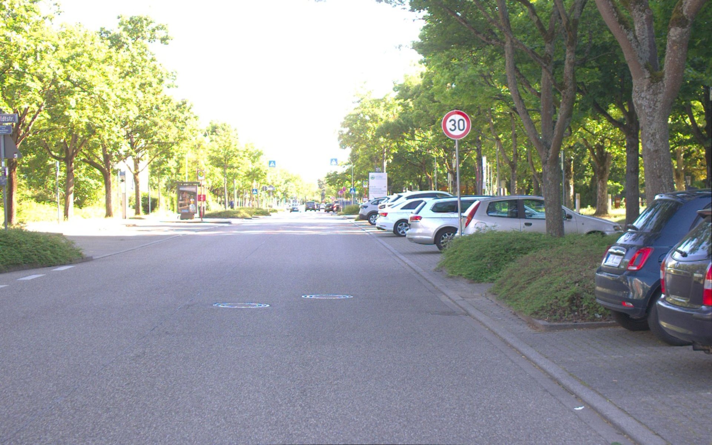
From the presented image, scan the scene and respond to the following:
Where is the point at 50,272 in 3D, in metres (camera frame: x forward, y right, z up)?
(25.52, -6.10, -1.08)

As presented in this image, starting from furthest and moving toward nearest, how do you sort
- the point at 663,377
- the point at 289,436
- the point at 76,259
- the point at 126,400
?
the point at 76,259
the point at 663,377
the point at 126,400
the point at 289,436

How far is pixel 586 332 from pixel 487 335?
3.72ft

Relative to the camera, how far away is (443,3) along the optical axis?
78.5ft

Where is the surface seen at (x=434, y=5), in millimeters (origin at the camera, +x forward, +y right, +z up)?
(26041, 1647, 4323)

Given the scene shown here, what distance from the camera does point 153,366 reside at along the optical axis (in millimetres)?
11407

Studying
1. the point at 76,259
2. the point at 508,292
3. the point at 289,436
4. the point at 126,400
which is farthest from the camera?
the point at 76,259

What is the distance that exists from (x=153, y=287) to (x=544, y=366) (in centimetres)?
1080

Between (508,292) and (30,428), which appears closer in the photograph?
(30,428)

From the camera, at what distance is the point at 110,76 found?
4821cm

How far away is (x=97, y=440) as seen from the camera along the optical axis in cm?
790

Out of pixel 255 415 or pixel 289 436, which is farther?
pixel 255 415

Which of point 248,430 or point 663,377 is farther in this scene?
point 663,377

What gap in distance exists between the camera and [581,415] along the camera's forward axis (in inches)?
357

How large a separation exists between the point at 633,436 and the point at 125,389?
4.09 m

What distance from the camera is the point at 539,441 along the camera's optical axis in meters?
8.07

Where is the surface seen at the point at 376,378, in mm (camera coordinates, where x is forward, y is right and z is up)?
(10836, 195, -1356)

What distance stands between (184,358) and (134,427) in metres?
3.62

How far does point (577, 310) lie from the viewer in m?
14.6

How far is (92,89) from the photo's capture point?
175ft

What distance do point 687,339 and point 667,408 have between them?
53.3 inches

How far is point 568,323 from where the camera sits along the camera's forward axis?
1446 centimetres

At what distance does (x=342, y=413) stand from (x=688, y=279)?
299cm
